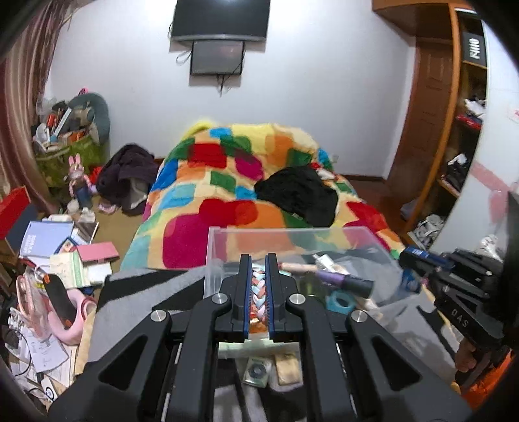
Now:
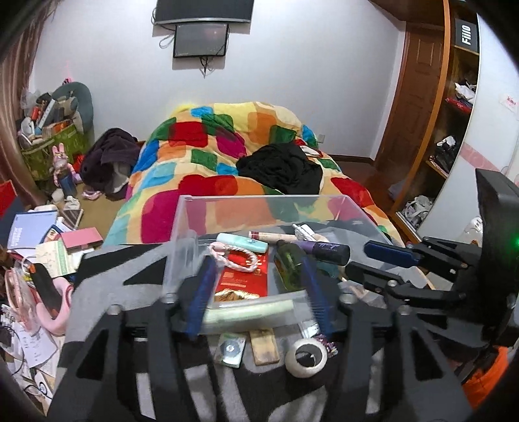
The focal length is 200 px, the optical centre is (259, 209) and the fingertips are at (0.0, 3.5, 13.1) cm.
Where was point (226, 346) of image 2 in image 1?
[253, 369]
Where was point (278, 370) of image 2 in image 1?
[299, 390]
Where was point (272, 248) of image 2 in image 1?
[295, 278]
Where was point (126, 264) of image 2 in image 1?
[153, 288]
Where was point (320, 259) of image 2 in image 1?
[339, 290]
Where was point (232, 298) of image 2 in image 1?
[260, 327]
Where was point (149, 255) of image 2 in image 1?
[176, 281]
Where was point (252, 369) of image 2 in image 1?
[276, 388]
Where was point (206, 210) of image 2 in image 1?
[226, 236]
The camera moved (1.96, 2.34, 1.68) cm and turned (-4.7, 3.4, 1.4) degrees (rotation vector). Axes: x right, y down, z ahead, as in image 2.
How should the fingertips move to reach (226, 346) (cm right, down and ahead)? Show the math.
Match in image 1: (253, 369)
Lens distortion: too large to triangulate
Depth ≈ 15.5 cm
Right of the camera ≈ -3.2 cm
Down from the camera ≈ 13.0 cm
Offset = (right, down, depth) - fingertips = (-3.2, 13.0, 15.5) - (0.0, 3.5, 13.1) = (-3.2, 9.5, 2.4) cm
Between the fingers? no
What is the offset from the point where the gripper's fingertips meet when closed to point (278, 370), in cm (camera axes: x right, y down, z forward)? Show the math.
Match in image 1: (299, 390)
Lens distortion: too large to triangulate
Depth ≈ 14.6 cm
Right of the camera ≈ 1.8 cm
Down from the camera ≈ 15.6 cm
Offset = (right, down, depth) - fingertips = (1.8, 15.6, 14.6) - (0.0, 3.5, 13.1) = (1.8, 12.1, 1.5) cm
Between the fingers? no
